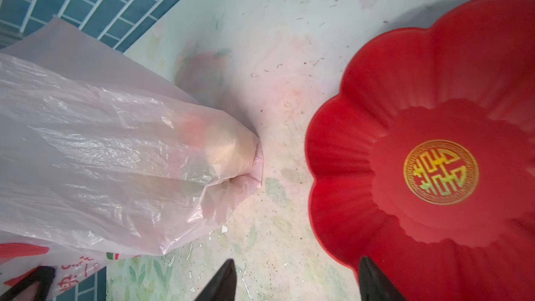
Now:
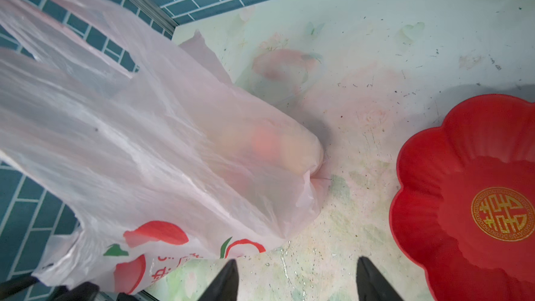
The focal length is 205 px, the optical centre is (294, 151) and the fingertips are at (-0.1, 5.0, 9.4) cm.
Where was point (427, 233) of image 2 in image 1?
[361, 219]
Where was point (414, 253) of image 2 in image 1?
[343, 251]
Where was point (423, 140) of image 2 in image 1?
[327, 114]
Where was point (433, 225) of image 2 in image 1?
[368, 208]
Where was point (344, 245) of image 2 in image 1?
[292, 251]
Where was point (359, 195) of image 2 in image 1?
[294, 193]
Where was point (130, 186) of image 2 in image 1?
out of view
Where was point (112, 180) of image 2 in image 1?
out of view
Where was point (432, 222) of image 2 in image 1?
[368, 204]
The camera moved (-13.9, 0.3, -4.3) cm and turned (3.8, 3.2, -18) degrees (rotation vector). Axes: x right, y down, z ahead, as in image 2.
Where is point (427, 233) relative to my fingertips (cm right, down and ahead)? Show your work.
In image 1: (361, 219)
Lens distortion: small
Corrected for the turn = (361, 219) rotated by (-3.8, -3.2, 18) degrees = (324, 249)
Disparity in x = 324 - 427 = -103 px
Pixels from centre = 324 - 294 = 30 px
Depth = (focal length * move right - pixels from centre * move ahead) / disparity = (205 * (-13.9) - 30 * (-4.3)) / (-103) = (-2849.5 - (-129)) / (-103) = -2720.5 / (-103) = 26.4 cm
Right of the camera ~ 17.1 cm
Down from the camera ~ 9.9 cm
From the fingertips = (right, down, depth) - fingertips = (17.1, 9.9, 26.4) - (-0.1, 5.0, 9.4) = (17.2, 4.9, 17.0) cm
Would closing now pinch that exact spot? no
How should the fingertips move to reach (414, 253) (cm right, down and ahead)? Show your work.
In image 1: (343, 251)
Lens distortion: small
Corrected for the turn = (343, 251) rotated by (-3.8, -3.2, 18) degrees = (297, 276)
Disparity in x = 297 - 414 = -117 px
Pixels from centre = 297 - 294 = 3 px
Depth = (focal length * move right - pixels from centre * move ahead) / disparity = (205 * (-13.9) - 3 * (-4.3)) / (-117) = (-2849.5 - (-12.9)) / (-117) = -2836.6 / (-117) = 24.2 cm
Right of the camera ~ 14.2 cm
Down from the camera ~ 11.4 cm
From the fingertips = (right, down, depth) - fingertips = (14.2, 11.4, 24.2) - (-0.1, 5.0, 9.4) = (14.3, 6.4, 14.8) cm
Would closing now pinch that exact spot? no
